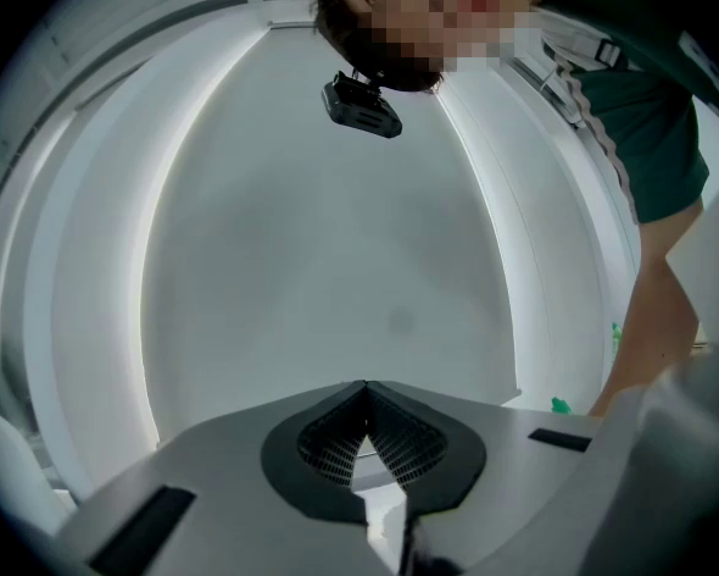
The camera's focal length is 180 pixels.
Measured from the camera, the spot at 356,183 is 32.4 centimetres away.
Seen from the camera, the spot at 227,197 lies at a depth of 27.7 centimetres.
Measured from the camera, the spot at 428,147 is 37.3 centimetres away.
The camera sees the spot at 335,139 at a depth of 33.9 centimetres.
